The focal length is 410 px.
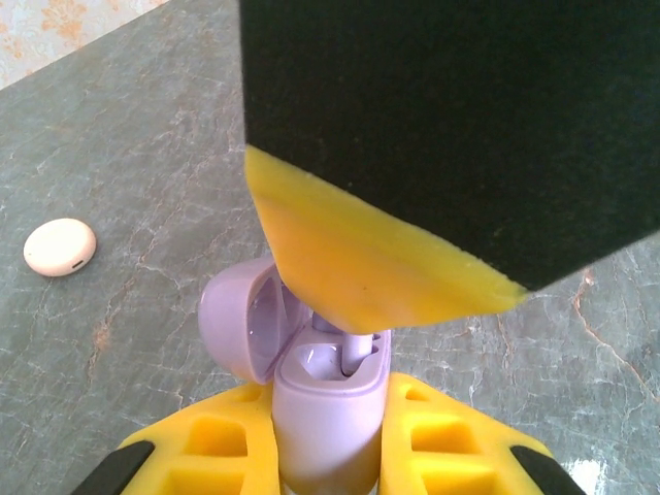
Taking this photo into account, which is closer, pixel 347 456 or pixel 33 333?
pixel 347 456

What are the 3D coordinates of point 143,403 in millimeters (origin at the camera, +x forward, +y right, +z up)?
(255, -115, -98)

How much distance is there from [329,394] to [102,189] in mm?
374

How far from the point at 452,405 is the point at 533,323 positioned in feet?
0.82

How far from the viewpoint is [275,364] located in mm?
76

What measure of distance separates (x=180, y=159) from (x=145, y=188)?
4.6cm

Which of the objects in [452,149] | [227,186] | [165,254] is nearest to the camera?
[452,149]

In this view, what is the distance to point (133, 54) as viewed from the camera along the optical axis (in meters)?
0.51

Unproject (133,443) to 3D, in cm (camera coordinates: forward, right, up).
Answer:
(6.1, -2.9, -3.0)

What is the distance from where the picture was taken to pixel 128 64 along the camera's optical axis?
0.49m

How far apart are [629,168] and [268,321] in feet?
0.20

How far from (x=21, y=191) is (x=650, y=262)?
0.54 m

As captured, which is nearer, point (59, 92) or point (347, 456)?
point (347, 456)

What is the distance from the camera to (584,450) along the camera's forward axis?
238 mm

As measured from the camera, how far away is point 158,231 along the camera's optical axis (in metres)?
0.34

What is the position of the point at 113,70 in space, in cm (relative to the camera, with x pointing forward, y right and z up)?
(48.6, -25.5, 21.5)

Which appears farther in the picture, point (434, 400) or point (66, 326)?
point (66, 326)

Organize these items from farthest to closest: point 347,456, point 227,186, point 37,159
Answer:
point 37,159 → point 227,186 → point 347,456

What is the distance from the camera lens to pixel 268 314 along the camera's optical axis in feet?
0.26

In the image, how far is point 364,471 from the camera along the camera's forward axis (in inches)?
2.68

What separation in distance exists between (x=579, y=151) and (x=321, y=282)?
3.8 centimetres

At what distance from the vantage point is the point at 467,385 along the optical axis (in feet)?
0.86

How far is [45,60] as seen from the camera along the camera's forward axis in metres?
0.49
